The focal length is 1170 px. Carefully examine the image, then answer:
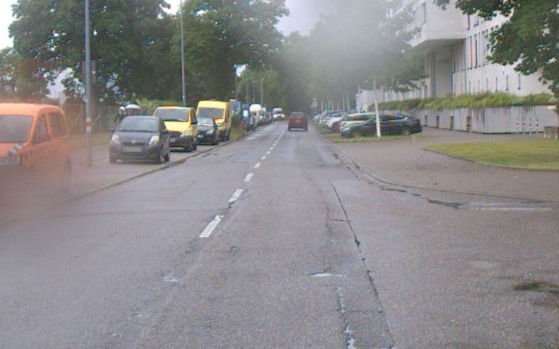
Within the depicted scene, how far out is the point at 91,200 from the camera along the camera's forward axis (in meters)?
22.3

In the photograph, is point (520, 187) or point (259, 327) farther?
point (520, 187)

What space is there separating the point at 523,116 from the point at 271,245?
4970 centimetres

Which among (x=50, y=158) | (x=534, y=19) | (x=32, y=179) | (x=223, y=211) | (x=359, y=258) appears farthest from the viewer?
(x=534, y=19)

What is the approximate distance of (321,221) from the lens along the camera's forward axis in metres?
16.8

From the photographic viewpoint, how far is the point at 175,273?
11611 mm

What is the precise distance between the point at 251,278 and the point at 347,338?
10.3 ft

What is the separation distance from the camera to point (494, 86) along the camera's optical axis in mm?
77760

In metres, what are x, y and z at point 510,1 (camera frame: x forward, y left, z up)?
(30.39, -6.06, 4.35)

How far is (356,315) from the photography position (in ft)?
29.8

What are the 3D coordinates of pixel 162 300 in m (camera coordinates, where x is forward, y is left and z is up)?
(9.87, 0.97, -1.00)

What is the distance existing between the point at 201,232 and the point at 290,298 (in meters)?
5.52

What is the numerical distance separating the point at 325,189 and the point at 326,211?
5.86m

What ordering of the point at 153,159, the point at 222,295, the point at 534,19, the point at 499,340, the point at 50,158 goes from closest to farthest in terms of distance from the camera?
the point at 499,340 → the point at 222,295 → the point at 50,158 → the point at 534,19 → the point at 153,159

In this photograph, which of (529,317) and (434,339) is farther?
(529,317)

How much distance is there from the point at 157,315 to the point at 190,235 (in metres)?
5.95

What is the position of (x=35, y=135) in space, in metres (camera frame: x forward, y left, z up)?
(21.94, 4.54, 0.71)

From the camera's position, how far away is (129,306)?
9652 mm

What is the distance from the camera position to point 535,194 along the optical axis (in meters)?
21.3

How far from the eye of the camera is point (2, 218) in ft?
61.7

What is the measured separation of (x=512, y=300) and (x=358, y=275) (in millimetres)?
2178

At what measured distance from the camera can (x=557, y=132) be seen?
5064 cm

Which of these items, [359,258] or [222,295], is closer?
[222,295]
